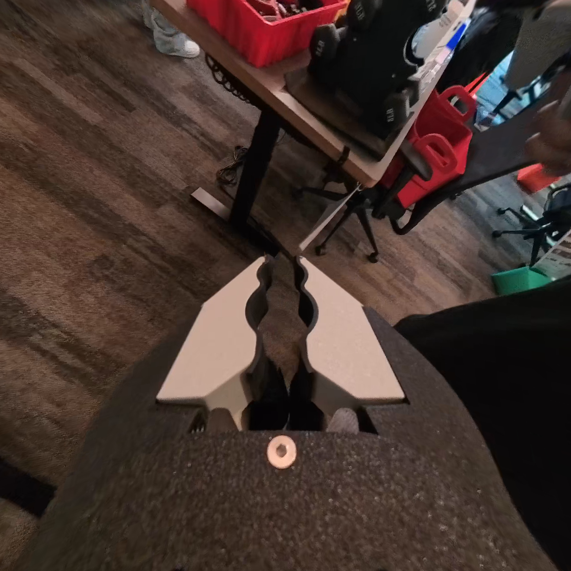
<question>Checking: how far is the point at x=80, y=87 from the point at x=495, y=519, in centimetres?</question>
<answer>roughly 199.8cm</answer>
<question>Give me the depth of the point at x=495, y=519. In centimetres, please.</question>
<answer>It's about 4.4cm away.</answer>
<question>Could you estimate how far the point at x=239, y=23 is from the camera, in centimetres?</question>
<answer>It's about 57.1cm away.</answer>
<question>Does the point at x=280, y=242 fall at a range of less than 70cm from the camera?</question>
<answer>no</answer>
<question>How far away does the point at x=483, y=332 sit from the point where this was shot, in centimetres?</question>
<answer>The point at x=483, y=332 sits about 26.3cm away.</answer>
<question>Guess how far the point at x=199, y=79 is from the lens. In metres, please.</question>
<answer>Its depth is about 1.592m.</answer>
